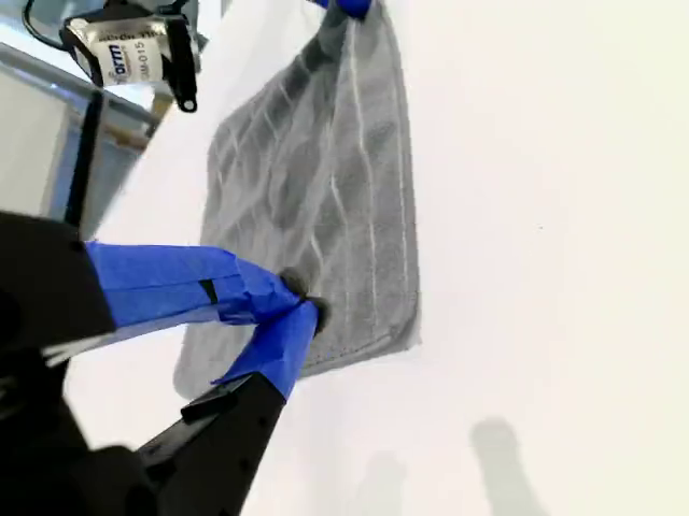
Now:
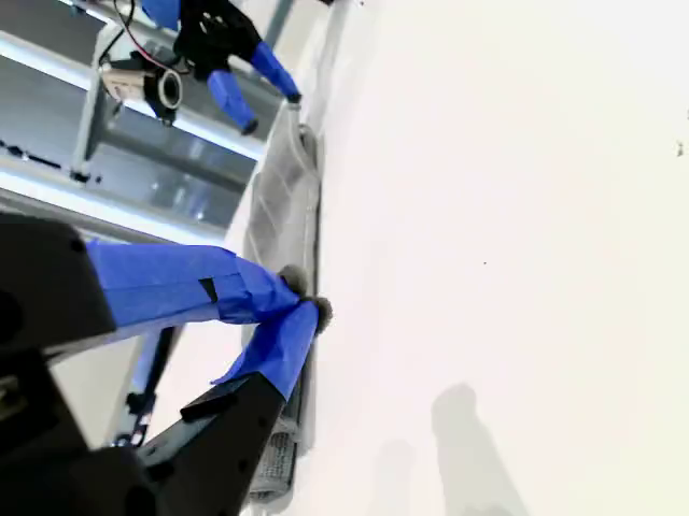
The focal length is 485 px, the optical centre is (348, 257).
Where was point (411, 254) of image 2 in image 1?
[459, 189]
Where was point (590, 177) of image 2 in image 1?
[655, 175]
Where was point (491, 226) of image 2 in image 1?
[552, 188]
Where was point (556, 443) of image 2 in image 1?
[599, 364]
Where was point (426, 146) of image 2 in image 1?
[477, 84]
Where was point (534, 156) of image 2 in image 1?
[603, 137]
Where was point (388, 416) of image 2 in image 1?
[434, 322]
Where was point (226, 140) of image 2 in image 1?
out of view
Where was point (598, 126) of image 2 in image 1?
[668, 132]
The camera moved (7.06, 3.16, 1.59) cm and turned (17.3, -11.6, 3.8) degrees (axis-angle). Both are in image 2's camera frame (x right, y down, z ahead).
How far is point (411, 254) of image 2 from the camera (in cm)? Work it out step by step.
Same point in image 1: (459, 189)
Lens distortion: small
With the camera's turn undone = (459, 189) rotated by (-17.3, 11.6, -3.8) degrees = (570, 326)
Parallax in x = 570 - 411 = 159 px
Pixels from centre = 570 - 348 = 222 px
Depth = (focal length * move right - pixels from centre * move ahead) / parallax = (485 * 7.06 - 222 * 1.59) / 159 = (3424.1 - 352.98) / 159 = 3071.12 / 159 = 19.3 cm
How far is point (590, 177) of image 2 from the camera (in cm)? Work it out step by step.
Same point in image 1: (655, 175)
Lens distortion: small
With the camera's turn undone = (655, 175) rotated by (-17.3, 11.6, -3.8) degrees = (807, 295)
Parallax in x = 807 - 590 = 217 px
Pixels from centre = 807 - 348 = 459 px
Depth = (focal length * move right - pixels from centre * move ahead) / parallax = (485 * 7.06 - 459 * 1.59) / 217 = (3424.1 - 729.81) / 217 = 2694.29 / 217 = 12.4 cm
